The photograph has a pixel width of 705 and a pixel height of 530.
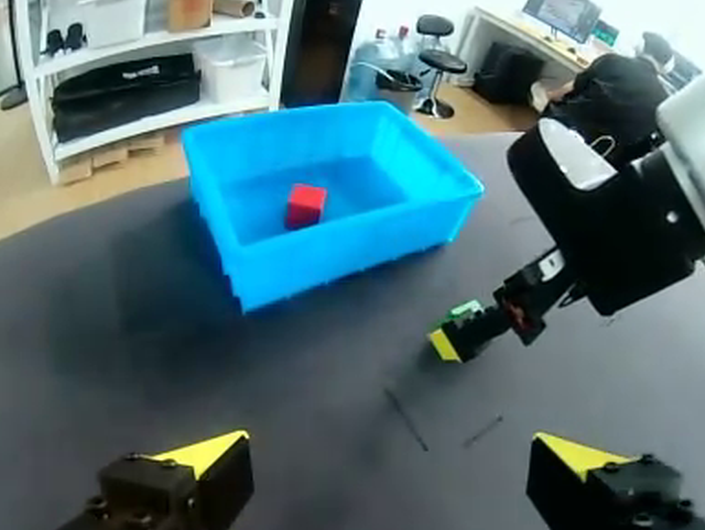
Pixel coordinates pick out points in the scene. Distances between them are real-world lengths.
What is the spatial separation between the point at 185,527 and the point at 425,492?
0.642ft

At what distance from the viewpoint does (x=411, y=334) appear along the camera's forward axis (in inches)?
11.67

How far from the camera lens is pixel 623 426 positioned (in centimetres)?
26.3

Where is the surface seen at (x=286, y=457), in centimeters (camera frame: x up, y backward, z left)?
(-12.0, -21.9, 4.4)

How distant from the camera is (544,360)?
30.0cm

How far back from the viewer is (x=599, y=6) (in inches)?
72.18

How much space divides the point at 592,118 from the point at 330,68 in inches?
52.90

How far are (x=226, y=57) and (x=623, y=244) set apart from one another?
5.953 feet

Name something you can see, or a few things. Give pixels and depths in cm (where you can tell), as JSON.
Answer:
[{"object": "red cube", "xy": [306, 204], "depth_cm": 32.3}, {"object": "green cube", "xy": [467, 310]}, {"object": "blue plastic box", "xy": [390, 228], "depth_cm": 30.0}]

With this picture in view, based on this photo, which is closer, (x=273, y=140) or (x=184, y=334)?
(x=184, y=334)

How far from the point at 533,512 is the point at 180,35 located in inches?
66.31

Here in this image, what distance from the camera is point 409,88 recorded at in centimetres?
191.4

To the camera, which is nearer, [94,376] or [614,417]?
[94,376]

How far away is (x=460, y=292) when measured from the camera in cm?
33.4

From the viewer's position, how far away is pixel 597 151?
1.55 m

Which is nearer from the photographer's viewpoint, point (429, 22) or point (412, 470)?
point (412, 470)

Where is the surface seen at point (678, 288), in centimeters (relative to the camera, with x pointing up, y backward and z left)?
(-2.4, -43.0, -49.1)

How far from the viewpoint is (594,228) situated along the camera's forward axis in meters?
0.16
